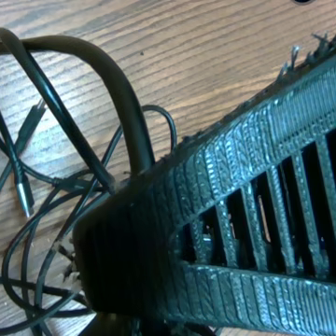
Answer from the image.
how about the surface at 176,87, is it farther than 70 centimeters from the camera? no
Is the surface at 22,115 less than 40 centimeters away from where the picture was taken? yes
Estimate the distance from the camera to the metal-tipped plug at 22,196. 24 centimeters
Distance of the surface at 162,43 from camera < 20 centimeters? no
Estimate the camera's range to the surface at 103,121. 28 centimeters
